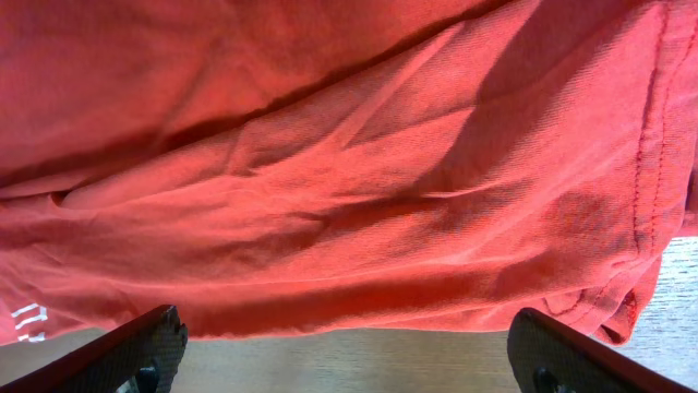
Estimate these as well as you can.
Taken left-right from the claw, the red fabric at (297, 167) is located 0.9 inches left.
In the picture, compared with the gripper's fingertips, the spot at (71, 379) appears lower.
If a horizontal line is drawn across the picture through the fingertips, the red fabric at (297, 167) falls above it.
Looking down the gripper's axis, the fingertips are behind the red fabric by 3.5 inches.
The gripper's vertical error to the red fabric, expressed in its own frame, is 0.5 inches up.
